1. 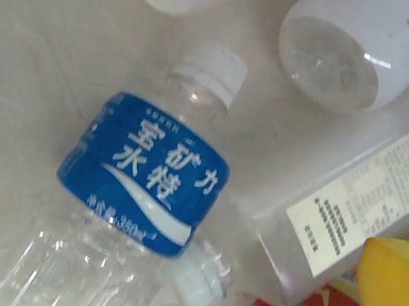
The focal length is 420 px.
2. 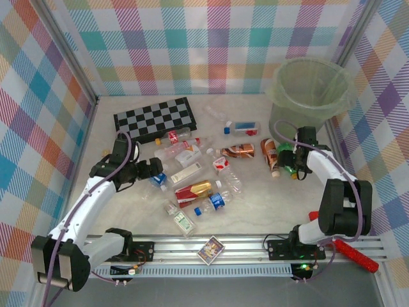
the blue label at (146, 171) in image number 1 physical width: 5.9 cm
